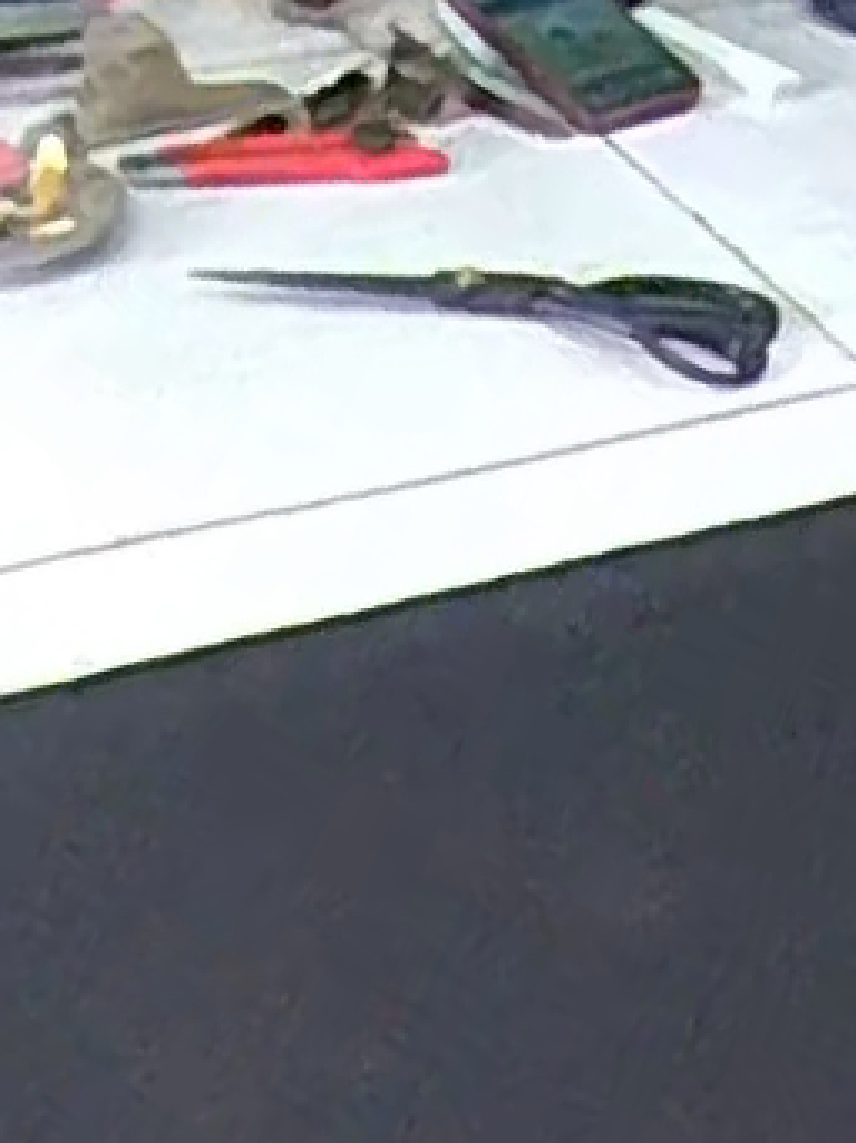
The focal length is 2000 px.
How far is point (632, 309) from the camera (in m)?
0.830
